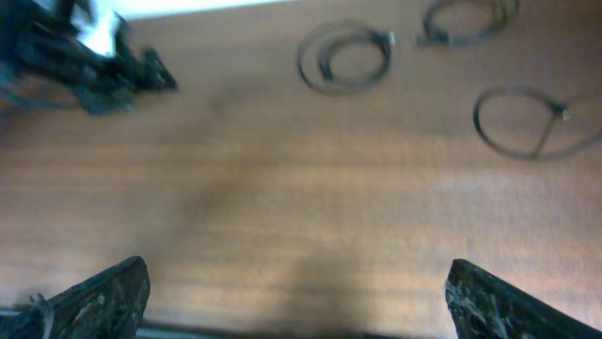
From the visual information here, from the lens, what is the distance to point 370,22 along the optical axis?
661mm

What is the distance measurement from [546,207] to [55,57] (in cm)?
65.5

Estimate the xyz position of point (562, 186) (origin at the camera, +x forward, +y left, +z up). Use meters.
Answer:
(0.434, -0.378, -0.027)

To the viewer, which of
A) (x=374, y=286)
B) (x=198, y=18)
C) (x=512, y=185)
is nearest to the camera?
(x=374, y=286)

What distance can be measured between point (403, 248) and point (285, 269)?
175 mm

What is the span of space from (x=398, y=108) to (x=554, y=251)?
0.306 metres

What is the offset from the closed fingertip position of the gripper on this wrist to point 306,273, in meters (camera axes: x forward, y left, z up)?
(0.350, -0.012, -0.118)

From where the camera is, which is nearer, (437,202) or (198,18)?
(437,202)

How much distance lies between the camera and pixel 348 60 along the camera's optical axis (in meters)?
0.620

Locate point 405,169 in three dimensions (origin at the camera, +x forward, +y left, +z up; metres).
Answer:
(0.491, -0.173, -0.001)

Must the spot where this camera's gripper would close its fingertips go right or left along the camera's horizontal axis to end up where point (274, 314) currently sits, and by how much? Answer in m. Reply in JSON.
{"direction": "left", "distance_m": 0.034}

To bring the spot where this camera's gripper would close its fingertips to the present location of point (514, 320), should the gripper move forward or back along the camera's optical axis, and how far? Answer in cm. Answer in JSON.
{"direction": "back", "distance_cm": 2.8}

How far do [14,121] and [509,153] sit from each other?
104.9cm

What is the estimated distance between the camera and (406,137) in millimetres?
516

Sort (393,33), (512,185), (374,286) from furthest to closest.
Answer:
(393,33) → (512,185) → (374,286)

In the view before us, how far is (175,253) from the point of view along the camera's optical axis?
0.497m

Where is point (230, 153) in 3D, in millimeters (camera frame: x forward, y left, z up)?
(568, 125, 28)

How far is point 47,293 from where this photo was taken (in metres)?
0.507

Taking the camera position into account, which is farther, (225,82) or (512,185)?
(225,82)

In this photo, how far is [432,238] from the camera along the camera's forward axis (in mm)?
435

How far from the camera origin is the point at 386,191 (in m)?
0.479

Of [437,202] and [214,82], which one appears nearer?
[437,202]

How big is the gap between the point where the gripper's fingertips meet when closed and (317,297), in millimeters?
364

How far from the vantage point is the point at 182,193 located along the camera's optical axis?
0.547m

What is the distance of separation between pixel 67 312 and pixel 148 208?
1.749ft

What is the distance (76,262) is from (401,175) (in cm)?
57.0

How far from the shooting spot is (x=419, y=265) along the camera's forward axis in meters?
0.422
